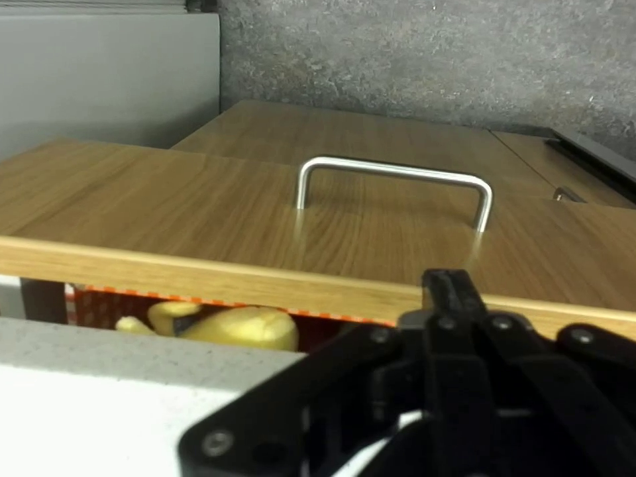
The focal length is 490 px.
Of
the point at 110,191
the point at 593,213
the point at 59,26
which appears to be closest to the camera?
the point at 110,191

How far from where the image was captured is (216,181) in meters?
0.293

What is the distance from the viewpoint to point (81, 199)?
0.825ft

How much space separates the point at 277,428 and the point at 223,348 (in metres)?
0.122

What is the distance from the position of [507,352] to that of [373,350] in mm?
31

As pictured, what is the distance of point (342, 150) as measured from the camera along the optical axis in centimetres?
60.5

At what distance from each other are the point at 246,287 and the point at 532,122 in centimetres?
88.1

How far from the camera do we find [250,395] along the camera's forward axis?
0.100m

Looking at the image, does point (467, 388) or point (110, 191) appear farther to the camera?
point (110, 191)

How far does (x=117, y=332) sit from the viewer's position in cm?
21.1

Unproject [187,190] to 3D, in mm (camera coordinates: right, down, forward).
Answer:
(-72, -27, 276)

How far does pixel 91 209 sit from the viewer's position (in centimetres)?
24.1

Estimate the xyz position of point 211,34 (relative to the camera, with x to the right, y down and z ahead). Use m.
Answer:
(-0.187, -0.360, 0.874)

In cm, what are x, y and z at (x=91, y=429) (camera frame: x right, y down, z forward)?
(-8.8, 7.5, 19.7)

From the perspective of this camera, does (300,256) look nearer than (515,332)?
No

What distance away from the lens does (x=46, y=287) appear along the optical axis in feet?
0.868

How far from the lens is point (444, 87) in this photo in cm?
92.2

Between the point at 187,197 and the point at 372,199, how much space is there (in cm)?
10.5

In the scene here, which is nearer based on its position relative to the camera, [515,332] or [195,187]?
[515,332]

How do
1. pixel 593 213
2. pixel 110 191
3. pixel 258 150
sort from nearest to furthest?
1. pixel 110 191
2. pixel 593 213
3. pixel 258 150

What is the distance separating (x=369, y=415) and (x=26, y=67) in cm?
42.7

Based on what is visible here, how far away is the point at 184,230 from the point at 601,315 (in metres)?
0.186

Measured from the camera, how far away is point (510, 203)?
304mm
